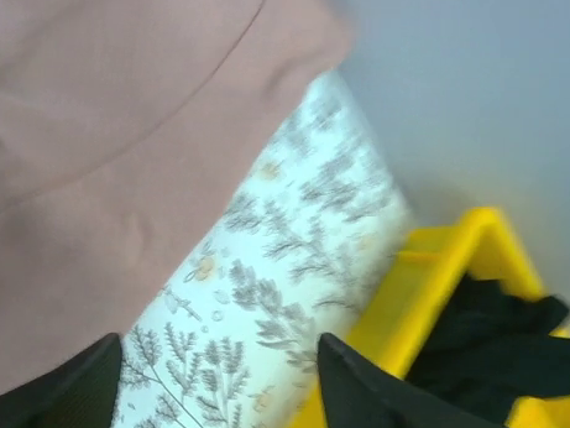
how far ahead along the gripper direction is the pink cloth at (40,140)
A. 115 millimeters B. 254 millimeters C. 171 millimeters D. 78 millimeters

A

how far sideways is the yellow bin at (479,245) from the tool tip
A. left 179 millimeters B. right 179 millimeters

B

Exercise: find the lateral displacement from the fingertips to the pink cloth.
A. right 85 millimeters B. left 85 millimeters

B

